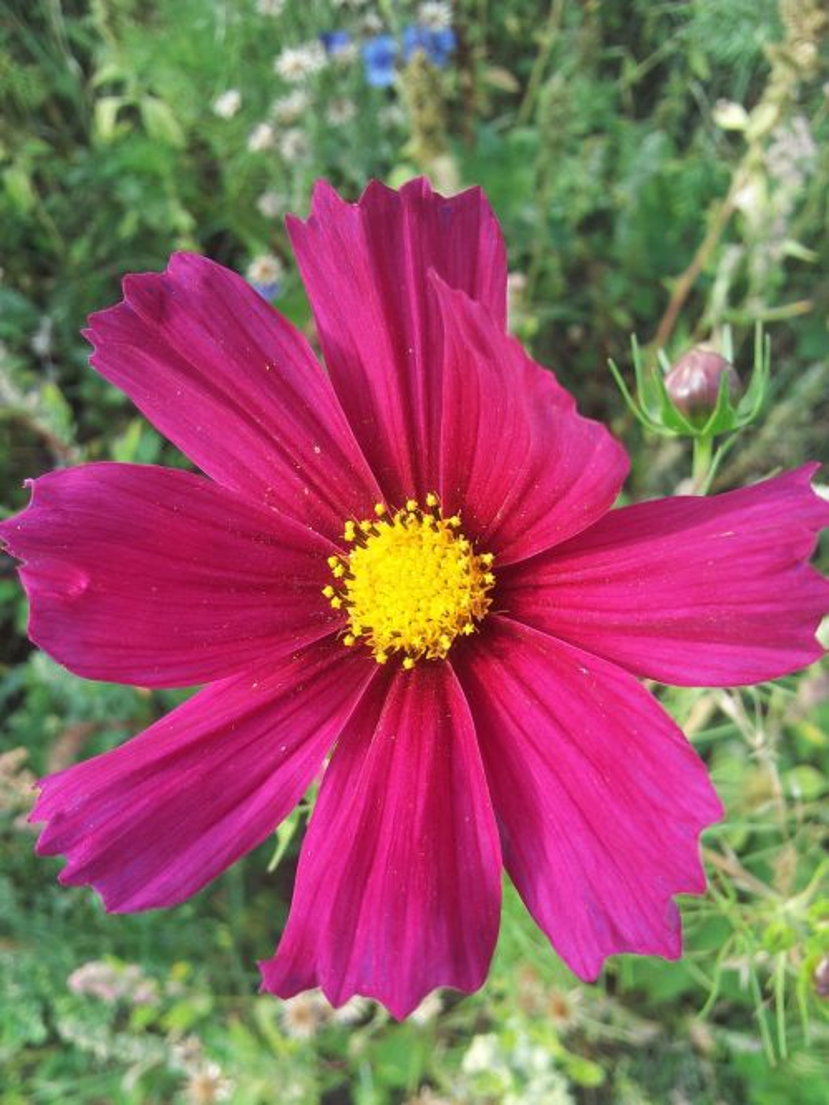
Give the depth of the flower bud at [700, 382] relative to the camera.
5.8 inches
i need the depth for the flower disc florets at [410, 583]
6.1 inches
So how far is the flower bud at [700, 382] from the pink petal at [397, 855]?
2.2 inches
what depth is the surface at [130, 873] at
5.7 inches
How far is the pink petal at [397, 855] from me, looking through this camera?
5.8 inches
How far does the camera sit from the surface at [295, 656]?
6.3 inches
